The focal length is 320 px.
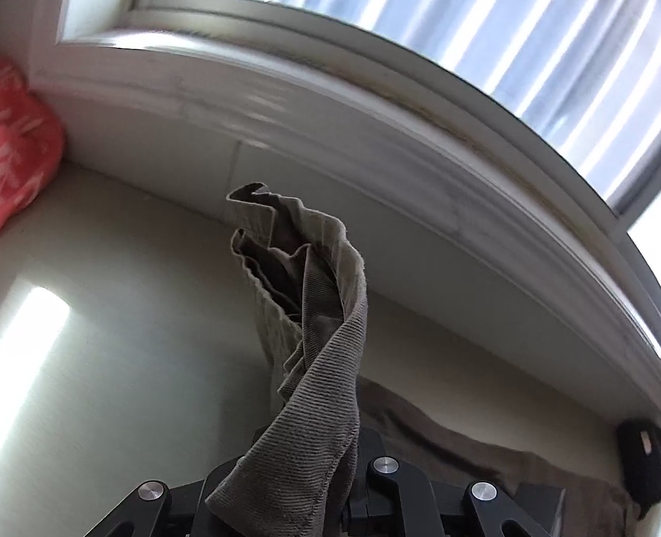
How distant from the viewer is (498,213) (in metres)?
0.287

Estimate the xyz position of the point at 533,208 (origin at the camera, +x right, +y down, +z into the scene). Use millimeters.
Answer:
(227, -74, 311)

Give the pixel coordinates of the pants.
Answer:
(310, 373)

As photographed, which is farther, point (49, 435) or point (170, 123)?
point (170, 123)

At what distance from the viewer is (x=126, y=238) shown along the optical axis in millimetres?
316

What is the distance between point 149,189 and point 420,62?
377 mm

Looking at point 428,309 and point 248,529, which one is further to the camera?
point 428,309

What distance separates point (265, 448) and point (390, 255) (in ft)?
1.042

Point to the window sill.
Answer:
[363,129]

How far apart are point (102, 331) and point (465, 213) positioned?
36.1cm

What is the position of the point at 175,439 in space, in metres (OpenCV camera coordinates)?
(-0.123, 0.133, 0.210)

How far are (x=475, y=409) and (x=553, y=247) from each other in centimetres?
20.4

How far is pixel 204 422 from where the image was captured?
230 millimetres

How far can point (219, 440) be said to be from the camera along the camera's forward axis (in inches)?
8.88

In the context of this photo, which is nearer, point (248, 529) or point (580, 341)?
point (248, 529)

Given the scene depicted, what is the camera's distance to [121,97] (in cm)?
28.4

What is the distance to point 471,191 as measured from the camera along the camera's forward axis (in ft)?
0.929

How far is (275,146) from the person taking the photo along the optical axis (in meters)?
0.304

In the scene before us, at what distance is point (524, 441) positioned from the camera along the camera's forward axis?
1.063 ft
